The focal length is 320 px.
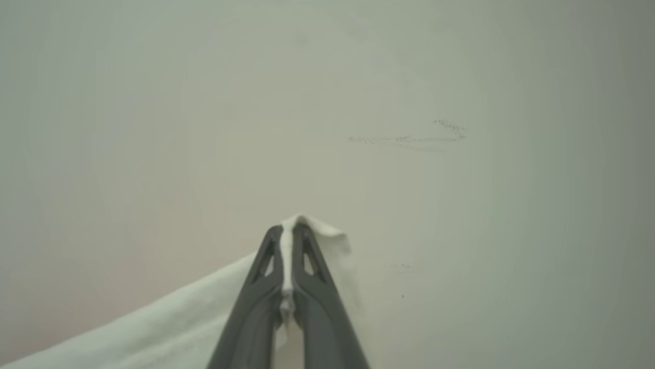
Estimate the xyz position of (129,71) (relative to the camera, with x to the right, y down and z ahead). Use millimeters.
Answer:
(-189, -108, 301)

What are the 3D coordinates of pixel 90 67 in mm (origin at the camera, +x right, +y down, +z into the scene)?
(-228, -114, 299)

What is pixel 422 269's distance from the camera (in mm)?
293

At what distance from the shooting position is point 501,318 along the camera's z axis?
0.931 feet

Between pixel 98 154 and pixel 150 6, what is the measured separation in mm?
148

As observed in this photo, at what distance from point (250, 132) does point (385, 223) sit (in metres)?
0.15

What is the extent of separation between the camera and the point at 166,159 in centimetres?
30.0

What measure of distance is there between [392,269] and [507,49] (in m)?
0.22

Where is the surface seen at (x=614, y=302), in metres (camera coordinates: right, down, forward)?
(0.256, 0.104, 0.283)

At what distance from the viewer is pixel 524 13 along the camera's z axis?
0.30m

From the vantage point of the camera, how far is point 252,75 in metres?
0.30

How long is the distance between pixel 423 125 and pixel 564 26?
0.479 feet

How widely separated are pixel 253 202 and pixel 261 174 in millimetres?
28

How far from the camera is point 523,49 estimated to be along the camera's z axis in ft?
0.99

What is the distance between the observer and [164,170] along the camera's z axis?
0.983 ft

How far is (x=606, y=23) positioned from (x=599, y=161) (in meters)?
0.12

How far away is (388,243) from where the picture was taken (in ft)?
0.97

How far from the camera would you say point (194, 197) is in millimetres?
301
